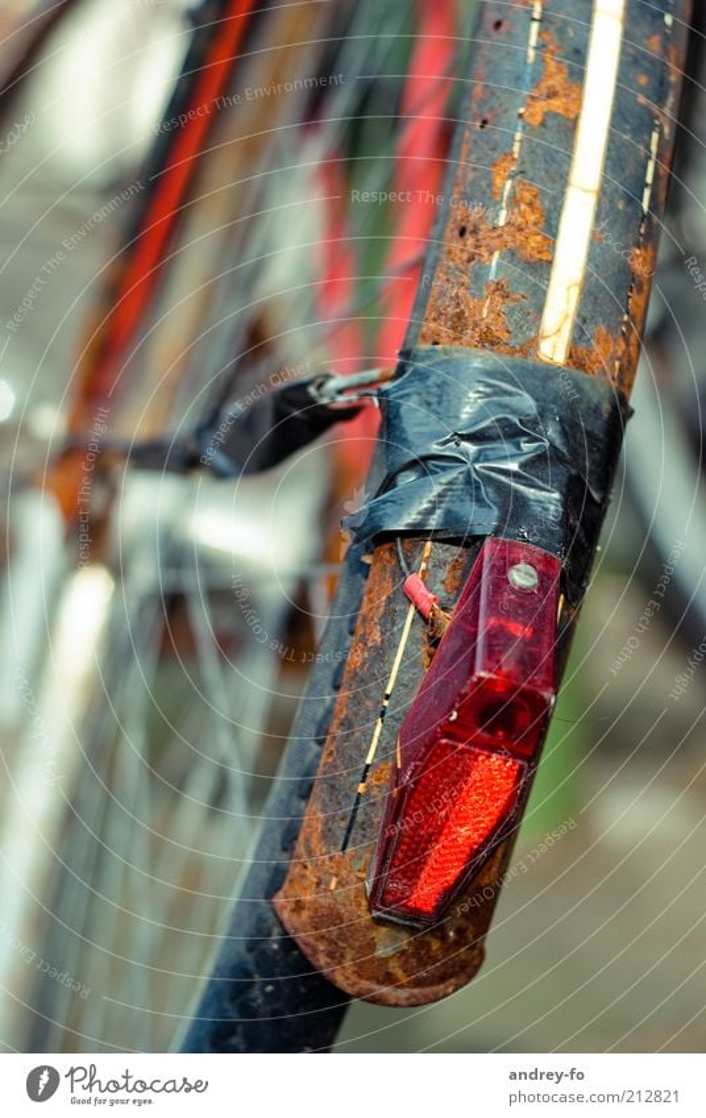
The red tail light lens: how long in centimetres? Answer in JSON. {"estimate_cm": 9.1}
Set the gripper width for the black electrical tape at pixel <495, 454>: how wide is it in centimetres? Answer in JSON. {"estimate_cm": 5.9}
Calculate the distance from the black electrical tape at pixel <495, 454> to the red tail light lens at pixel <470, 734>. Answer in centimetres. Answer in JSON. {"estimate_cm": 7.7}
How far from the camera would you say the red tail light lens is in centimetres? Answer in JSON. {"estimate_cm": 36.1}
